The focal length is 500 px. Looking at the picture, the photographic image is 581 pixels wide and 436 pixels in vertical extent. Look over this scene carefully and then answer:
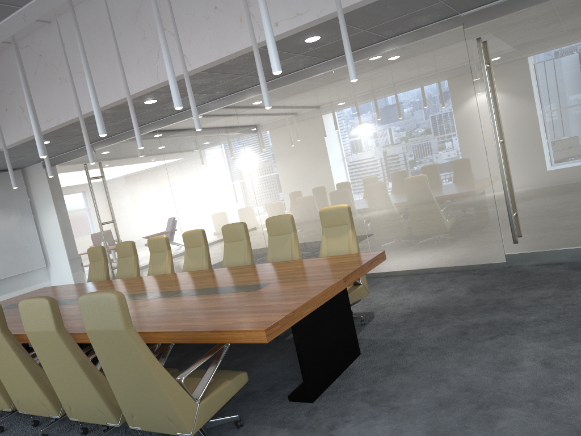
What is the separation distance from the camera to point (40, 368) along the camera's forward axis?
4330 mm

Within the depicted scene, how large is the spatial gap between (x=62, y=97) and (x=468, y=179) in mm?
6336

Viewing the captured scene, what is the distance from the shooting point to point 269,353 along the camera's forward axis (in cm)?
565

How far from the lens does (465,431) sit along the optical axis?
3.33 metres

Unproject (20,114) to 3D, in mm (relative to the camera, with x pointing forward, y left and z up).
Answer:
(8628, 4636, 1766)

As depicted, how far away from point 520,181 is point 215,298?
4444mm

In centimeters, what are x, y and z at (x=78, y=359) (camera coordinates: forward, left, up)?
(380, 160, -107)

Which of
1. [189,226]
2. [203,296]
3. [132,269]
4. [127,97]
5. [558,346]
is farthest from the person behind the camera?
[189,226]

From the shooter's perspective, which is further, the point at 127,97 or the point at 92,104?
the point at 127,97

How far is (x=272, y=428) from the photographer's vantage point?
155 inches

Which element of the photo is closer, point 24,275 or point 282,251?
point 282,251

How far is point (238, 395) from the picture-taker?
4.69 meters

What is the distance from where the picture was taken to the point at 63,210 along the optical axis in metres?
12.1

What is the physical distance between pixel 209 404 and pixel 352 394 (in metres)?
1.25

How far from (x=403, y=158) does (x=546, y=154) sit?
6.24 ft

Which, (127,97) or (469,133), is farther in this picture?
(469,133)

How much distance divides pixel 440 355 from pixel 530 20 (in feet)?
14.6

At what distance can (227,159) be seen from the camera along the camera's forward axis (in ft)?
30.2

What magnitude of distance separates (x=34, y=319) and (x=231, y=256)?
3525 mm

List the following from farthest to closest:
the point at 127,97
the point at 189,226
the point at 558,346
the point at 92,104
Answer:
1. the point at 189,226
2. the point at 127,97
3. the point at 92,104
4. the point at 558,346

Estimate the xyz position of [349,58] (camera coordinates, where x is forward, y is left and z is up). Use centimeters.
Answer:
(467, -55, 148)

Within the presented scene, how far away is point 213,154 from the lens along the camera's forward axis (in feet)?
30.7

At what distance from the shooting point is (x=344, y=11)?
5.41m
